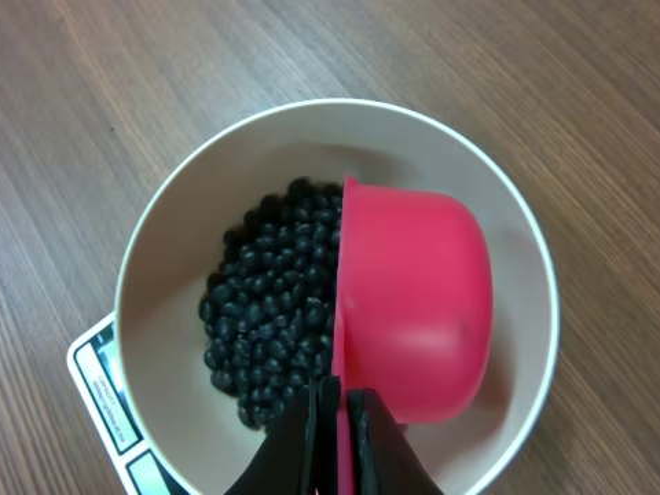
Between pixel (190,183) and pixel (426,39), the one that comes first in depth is pixel (190,183).
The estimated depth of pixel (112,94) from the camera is 0.329 m.
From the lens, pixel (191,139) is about 0.311 m away.
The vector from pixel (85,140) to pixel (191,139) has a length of 0.080 m.
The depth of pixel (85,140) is 0.322 m.
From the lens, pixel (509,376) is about 0.167 m away.
